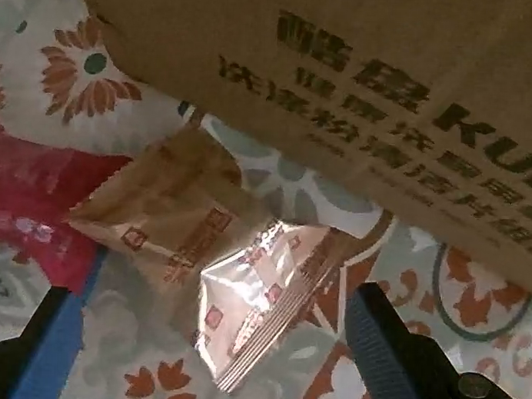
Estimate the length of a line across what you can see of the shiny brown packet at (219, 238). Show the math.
Physical size ≈ 7.8 cm
Edges: (142, 154), (294, 320)
Apparent size = √((294 − 142)² + (320 − 154)²) = 225 px
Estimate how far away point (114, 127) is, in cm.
18.5
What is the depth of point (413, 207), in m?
0.148
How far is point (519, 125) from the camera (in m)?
0.074
